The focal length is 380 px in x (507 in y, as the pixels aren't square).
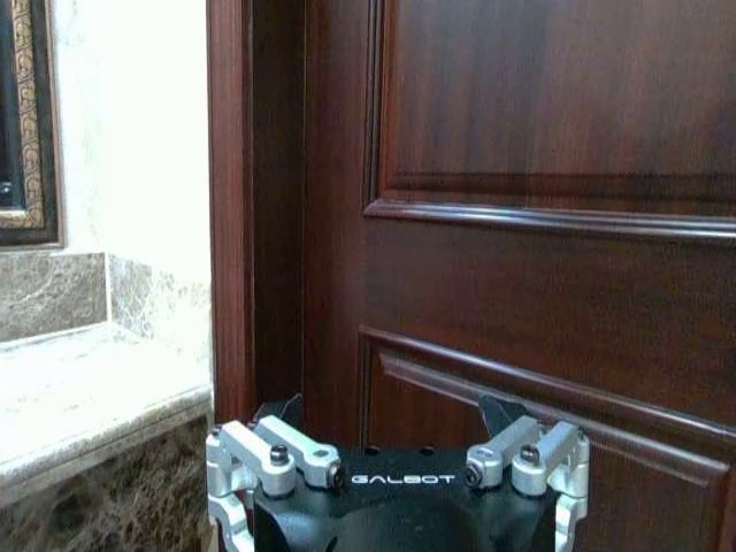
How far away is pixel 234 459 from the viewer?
0.460 feet

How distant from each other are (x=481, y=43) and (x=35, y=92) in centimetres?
73.1

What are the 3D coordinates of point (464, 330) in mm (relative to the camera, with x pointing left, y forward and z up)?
(-114, 463, -46)

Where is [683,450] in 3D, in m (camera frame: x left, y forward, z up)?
(-0.292, 0.349, -0.120)

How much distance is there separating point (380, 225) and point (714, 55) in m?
0.354

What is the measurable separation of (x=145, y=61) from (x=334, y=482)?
75.2 centimetres

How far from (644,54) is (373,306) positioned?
364 millimetres

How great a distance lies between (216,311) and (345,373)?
0.664ft

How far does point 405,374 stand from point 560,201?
25.1 centimetres

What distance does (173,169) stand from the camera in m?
0.628

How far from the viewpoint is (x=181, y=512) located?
0.587 m

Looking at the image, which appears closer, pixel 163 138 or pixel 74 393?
pixel 74 393

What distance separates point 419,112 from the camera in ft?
1.558

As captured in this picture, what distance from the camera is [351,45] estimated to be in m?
0.523

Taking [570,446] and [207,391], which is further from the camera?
[207,391]

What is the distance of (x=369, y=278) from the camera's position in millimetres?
536

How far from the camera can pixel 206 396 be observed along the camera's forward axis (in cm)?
56.9

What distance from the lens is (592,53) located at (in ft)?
1.198

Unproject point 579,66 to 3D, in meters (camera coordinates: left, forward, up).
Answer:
(-0.207, 0.373, 0.160)

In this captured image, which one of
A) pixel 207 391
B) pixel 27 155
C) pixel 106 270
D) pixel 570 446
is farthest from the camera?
pixel 106 270

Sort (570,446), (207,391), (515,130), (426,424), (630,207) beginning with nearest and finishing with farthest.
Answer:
(570,446) → (630,207) → (515,130) → (426,424) → (207,391)

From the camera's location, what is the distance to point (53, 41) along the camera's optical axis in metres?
0.667

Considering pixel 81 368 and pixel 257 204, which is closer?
pixel 257 204
